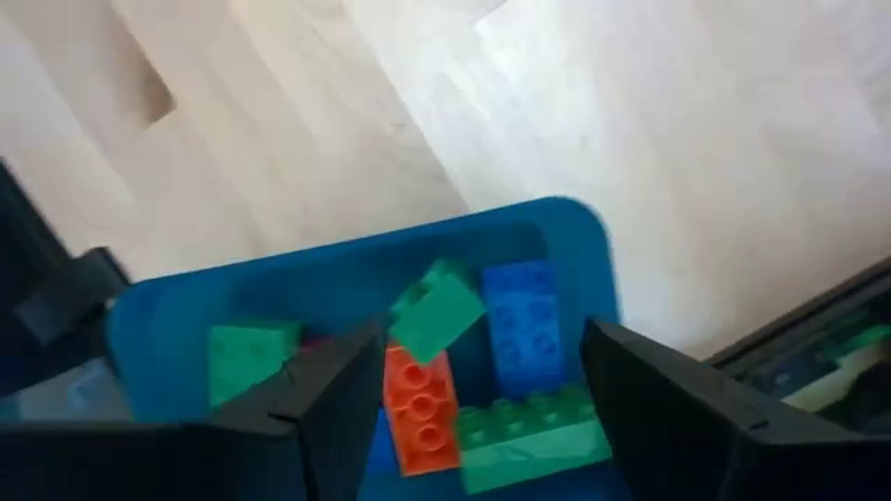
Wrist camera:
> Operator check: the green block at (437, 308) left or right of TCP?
Going by the photo, left.
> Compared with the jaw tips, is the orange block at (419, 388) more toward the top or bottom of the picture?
The orange block at (419, 388) is closer to the bottom edge than the jaw tips.
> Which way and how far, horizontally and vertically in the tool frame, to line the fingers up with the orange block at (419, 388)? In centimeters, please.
You'd move 2.3cm left and 7.5cm down.
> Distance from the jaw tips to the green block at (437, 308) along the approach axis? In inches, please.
Estimated 1.9in.
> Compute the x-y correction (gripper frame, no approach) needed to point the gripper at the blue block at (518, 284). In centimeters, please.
It's 2.2cm right and 3.0cm down in the gripper's frame.
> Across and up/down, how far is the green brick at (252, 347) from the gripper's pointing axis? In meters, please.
Move 0.094m left and 0.050m down.
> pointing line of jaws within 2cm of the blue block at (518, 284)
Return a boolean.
false
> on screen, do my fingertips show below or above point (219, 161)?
In the picture, the fingertips are below point (219, 161).
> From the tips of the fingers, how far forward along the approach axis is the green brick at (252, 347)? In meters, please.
0.070m along the approach axis.
